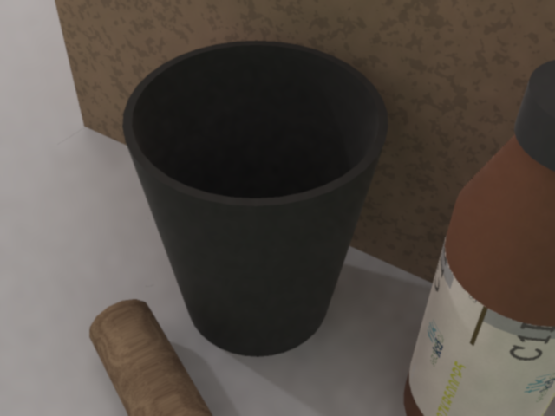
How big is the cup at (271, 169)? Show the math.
Physical size ≈ 11.0 cm
Opposite edges: (225, 43), (325, 314)
Size in the image = √((325 - 225)² + (314 - 43)²) = 289 px
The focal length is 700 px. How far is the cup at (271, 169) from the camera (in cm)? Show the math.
Distance = focal length × physical size / size in the image = 700 × 11.0 / 289 = 26.6 cm
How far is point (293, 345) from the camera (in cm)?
27.4
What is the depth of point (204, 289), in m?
0.24
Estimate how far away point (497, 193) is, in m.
0.17
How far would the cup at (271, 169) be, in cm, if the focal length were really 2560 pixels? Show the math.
Distance = focal length × physical size / size in the image = 2560 × 11.0 / 289 = 97.4 cm
